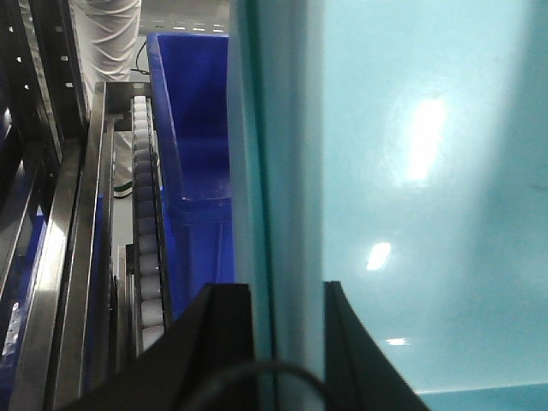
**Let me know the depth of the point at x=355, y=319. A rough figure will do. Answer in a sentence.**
Seen from the camera, the point at x=355, y=319 lies at a depth of 9cm.

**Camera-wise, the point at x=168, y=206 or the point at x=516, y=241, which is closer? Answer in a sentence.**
The nearer to the camera, of the point at x=168, y=206 and the point at x=516, y=241, is the point at x=516, y=241.

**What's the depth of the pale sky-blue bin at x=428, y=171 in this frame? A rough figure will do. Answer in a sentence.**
Relative to the camera, the pale sky-blue bin at x=428, y=171 sits at a depth of 18cm.

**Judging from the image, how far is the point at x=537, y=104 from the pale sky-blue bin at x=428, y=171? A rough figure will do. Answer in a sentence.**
The straight-line distance between the point at x=537, y=104 and the pale sky-blue bin at x=428, y=171 is 5cm.

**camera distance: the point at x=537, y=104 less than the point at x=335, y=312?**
No

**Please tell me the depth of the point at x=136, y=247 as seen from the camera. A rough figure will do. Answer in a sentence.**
The distance between the camera and the point at x=136, y=247 comes out to 59cm.

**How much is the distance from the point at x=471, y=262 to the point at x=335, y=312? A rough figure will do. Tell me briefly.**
Straight-line distance, the point at x=471, y=262 to the point at x=335, y=312: 12cm.

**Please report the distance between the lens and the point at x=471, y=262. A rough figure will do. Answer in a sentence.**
From the viewpoint of this photo, the point at x=471, y=262 is 19cm away.

